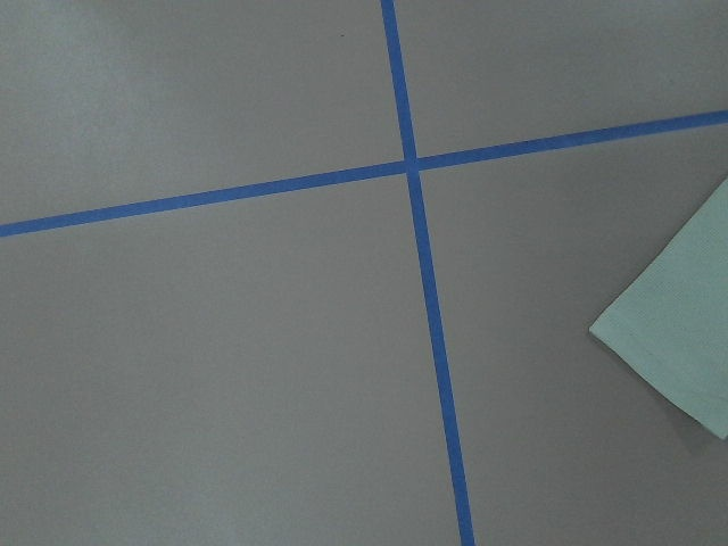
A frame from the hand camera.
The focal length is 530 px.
### I want to know how far the surface at [324, 421] is from the surface at [502, 19]. Report lengths in inches.
Approx. 14 in.

### How far apart are the surface at [615, 82] and the surface at [519, 147] in real space, point to point? Report lengths in inches.
Approx. 4 in.

### How far does the surface at [83, 68] lie from the point of view of this shot? Report lengths in inches.
Approx. 17 in.

